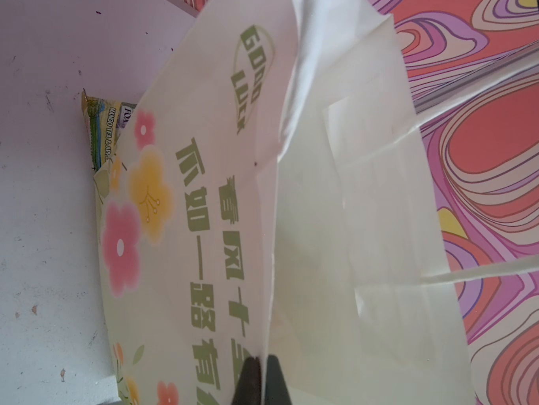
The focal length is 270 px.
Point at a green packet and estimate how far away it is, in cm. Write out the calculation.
Position in the image: (106, 115)
Edge pixels: (91, 158), (108, 100)
Apparent size = √((108 − 91)² + (158 − 100)²) = 60 px
Physical size ≈ 6.3 cm
Depth = focal length × physical size / apparent size = 270 × 6.3 / 60 = 28.4 cm
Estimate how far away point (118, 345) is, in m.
0.211
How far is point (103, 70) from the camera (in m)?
0.325
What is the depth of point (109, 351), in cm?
28.1
